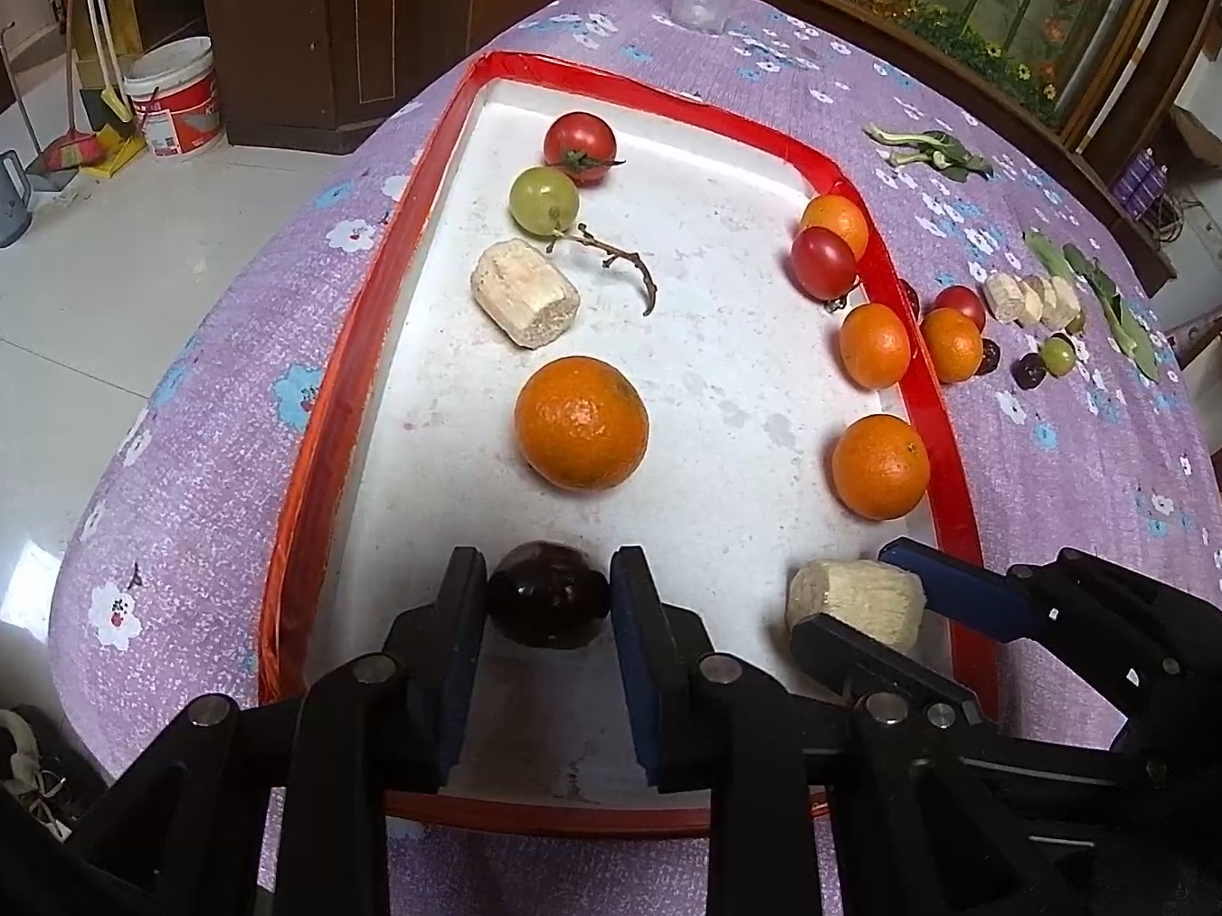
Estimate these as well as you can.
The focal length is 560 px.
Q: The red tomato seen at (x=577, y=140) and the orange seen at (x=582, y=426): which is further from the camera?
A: The red tomato
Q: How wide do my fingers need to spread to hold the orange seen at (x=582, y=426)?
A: 3.4 cm
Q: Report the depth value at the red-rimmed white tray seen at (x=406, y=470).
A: 15.0 cm
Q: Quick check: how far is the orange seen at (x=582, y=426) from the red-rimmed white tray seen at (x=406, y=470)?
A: 5.2 cm
